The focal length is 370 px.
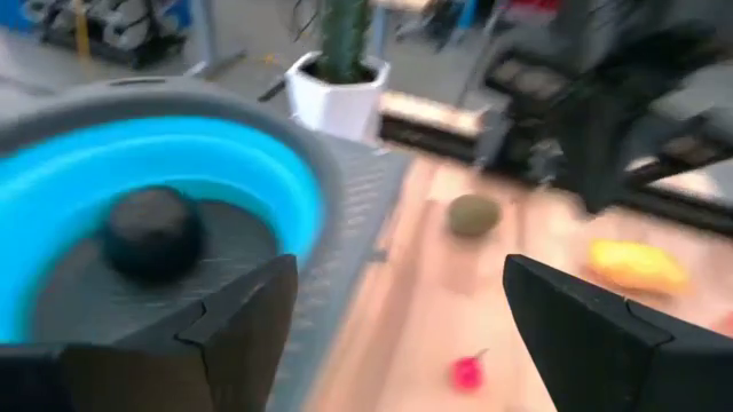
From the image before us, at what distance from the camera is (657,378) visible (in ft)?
0.187

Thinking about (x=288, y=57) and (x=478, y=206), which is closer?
(x=478, y=206)

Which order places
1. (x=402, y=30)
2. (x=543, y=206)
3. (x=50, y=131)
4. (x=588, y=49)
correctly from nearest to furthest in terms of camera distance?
1. (x=50, y=131)
2. (x=588, y=49)
3. (x=543, y=206)
4. (x=402, y=30)

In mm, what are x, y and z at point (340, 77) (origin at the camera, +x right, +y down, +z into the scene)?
(-40, -181, 508)

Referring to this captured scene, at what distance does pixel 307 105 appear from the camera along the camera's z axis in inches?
20.07

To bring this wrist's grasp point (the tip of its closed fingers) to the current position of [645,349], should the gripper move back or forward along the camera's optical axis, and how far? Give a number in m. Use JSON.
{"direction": "back", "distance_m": 0.051}

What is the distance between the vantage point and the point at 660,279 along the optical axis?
43.5 centimetres

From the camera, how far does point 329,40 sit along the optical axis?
1.573 ft

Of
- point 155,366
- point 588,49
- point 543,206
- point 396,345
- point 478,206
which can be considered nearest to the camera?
point 155,366

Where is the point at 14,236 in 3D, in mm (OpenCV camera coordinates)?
(-192, 15, 198)

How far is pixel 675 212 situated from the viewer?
0.564 meters

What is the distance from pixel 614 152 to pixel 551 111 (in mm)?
49

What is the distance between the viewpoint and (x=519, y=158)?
590 millimetres

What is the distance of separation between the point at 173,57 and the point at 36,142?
2.982m

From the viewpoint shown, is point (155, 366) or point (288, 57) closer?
point (155, 366)

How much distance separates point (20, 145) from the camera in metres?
0.202

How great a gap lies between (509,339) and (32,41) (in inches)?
145.11

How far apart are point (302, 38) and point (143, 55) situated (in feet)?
4.019

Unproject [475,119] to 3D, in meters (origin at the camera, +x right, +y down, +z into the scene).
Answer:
(0.206, -0.174, 0.717)

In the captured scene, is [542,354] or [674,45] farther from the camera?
[674,45]

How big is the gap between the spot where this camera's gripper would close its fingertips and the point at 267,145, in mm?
163

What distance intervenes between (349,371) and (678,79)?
0.343 meters

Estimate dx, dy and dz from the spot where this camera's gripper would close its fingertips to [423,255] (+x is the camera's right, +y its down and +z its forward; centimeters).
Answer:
(5.8, 4.0, 36.1)

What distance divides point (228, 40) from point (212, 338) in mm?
3432

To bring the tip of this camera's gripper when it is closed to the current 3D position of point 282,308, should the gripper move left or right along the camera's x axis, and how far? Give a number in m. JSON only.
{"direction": "left", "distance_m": 0.032}

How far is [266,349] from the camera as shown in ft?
0.278

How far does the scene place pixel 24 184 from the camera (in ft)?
0.668
